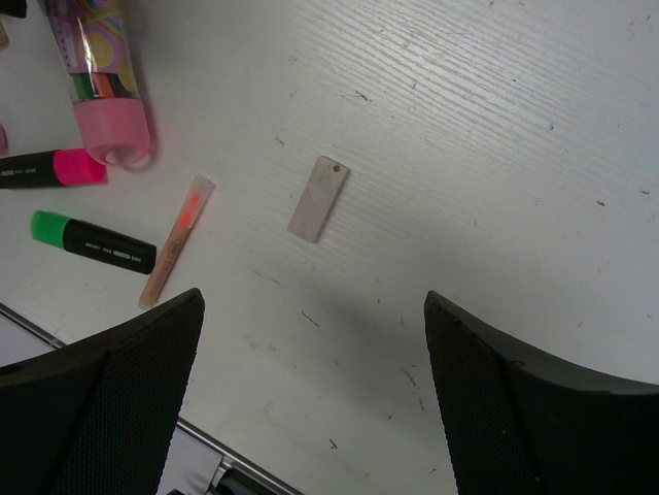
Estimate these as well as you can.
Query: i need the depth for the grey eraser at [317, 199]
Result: Roughly 10.2 inches.
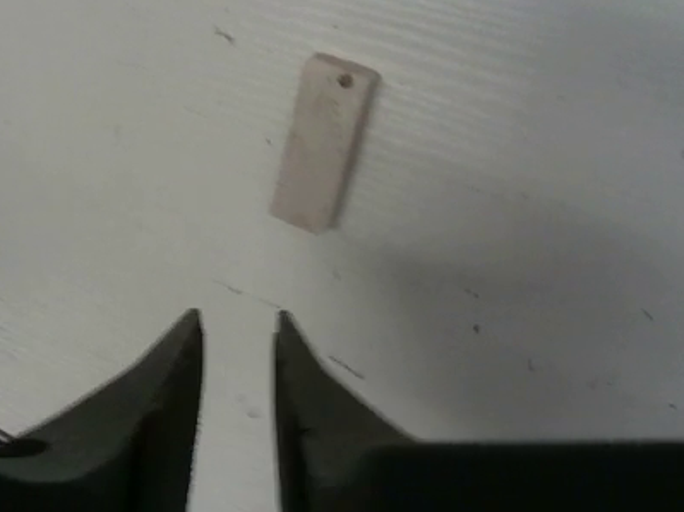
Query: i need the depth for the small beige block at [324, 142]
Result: Roughly 8.1 inches.
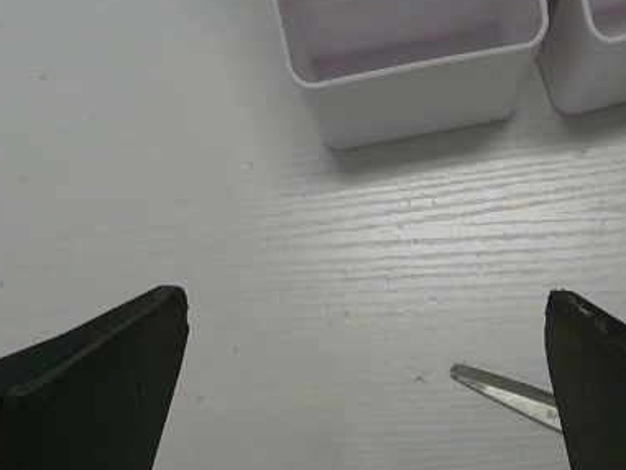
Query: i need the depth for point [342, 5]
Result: Roughly 10.4 inches.
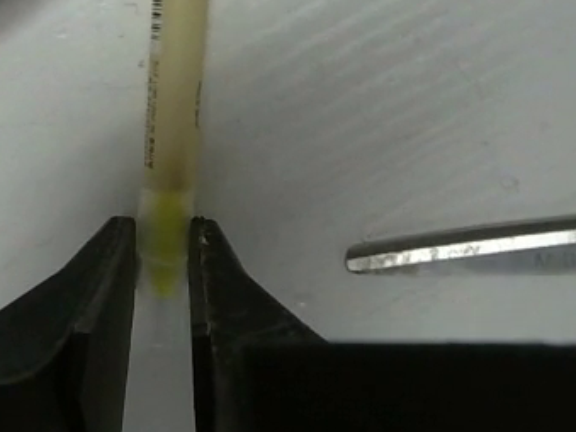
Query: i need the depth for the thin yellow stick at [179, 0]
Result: Roughly 5.3 inches.
